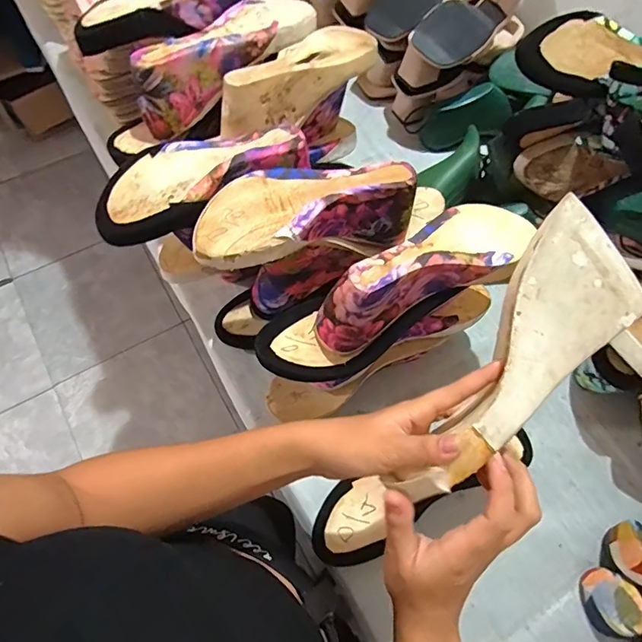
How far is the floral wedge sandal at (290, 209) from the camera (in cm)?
43.1
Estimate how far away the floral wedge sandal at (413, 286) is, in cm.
42.6
